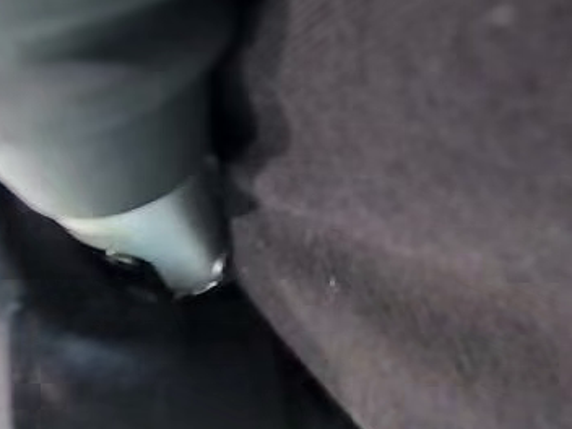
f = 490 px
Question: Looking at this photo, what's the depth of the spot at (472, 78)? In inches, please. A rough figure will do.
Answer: Around 3 inches

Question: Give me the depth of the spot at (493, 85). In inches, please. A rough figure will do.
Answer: Around 3 inches

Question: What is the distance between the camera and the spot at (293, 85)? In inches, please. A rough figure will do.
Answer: Around 3 inches

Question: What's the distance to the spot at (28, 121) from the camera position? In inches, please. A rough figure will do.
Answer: Around 3 inches

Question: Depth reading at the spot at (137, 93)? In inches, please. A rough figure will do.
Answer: Around 3 inches

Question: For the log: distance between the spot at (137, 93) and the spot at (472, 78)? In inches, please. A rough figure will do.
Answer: Around 2 inches

